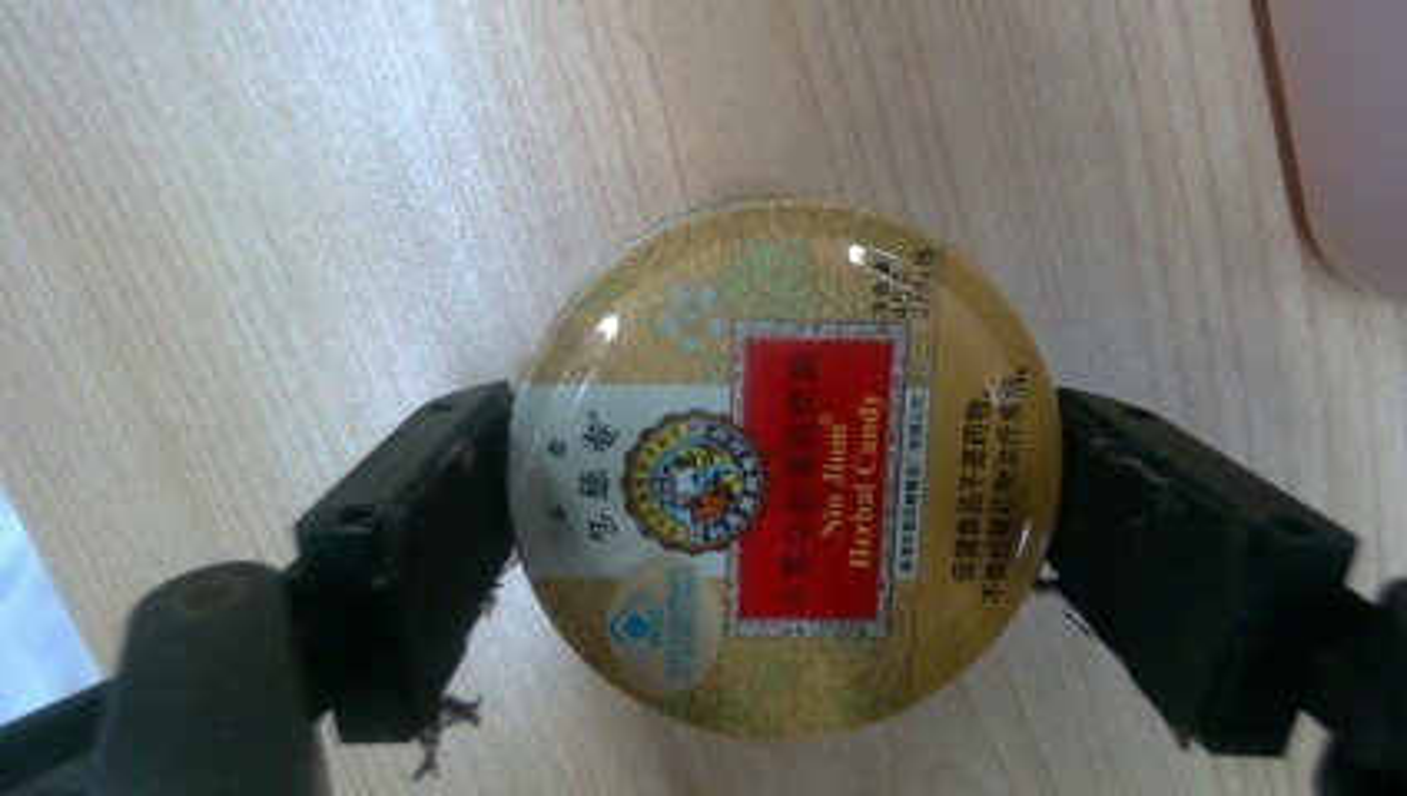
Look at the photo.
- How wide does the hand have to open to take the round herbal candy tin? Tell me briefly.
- Approximately 5.8 centimetres.
